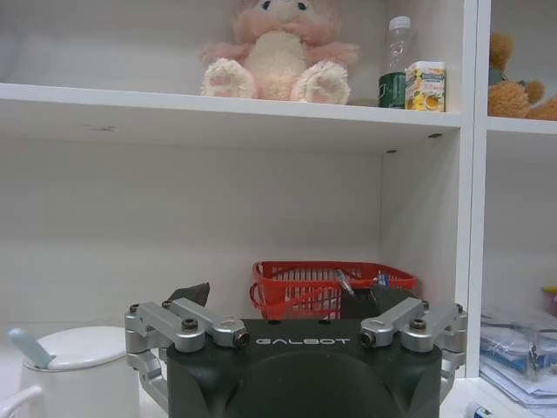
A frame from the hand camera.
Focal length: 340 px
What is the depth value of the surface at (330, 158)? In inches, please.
26.0
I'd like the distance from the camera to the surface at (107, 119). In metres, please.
0.447
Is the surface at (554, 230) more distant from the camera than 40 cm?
yep
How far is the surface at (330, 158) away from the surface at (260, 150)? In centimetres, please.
13.6
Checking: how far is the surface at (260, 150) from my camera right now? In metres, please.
0.642
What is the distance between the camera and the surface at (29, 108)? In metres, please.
0.407
